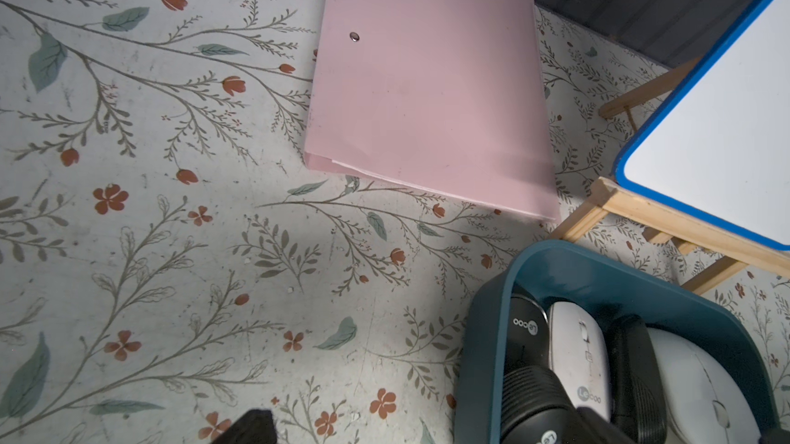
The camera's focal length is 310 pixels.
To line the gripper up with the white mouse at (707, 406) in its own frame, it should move 19.5 cm right and 9.2 cm down.
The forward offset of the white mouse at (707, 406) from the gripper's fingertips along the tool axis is 7.6 cm.
